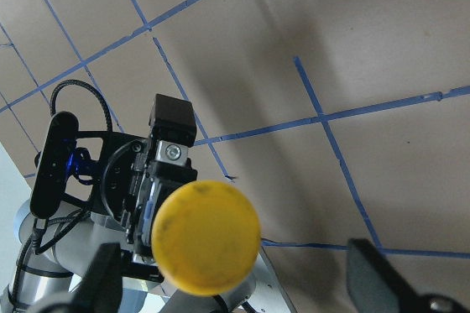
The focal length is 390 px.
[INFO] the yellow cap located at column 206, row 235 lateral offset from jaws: left by 1 cm
